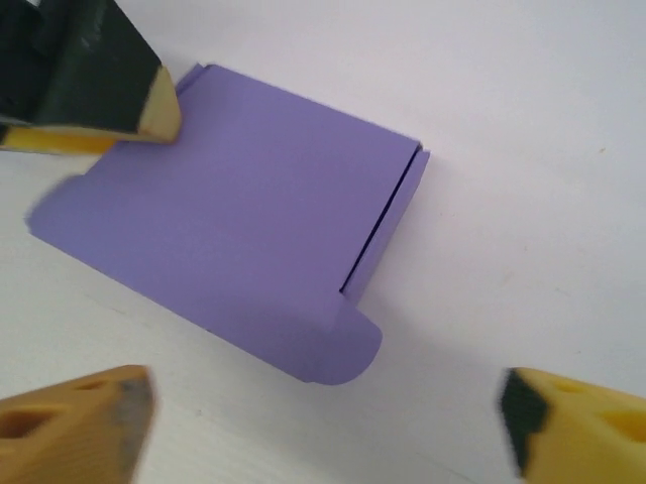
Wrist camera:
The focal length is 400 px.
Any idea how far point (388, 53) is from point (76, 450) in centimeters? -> approx. 32.6 centimeters
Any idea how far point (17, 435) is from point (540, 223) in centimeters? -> approx. 26.2 centimeters
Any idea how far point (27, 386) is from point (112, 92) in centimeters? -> approx. 14.9 centimeters
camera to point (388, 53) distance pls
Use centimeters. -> approx. 31.7 centimeters
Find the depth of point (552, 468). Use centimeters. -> approx. 7.6 centimeters
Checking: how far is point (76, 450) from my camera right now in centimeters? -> approx. 6.9 centimeters
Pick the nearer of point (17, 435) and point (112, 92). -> point (17, 435)
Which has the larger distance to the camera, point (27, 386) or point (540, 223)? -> point (540, 223)
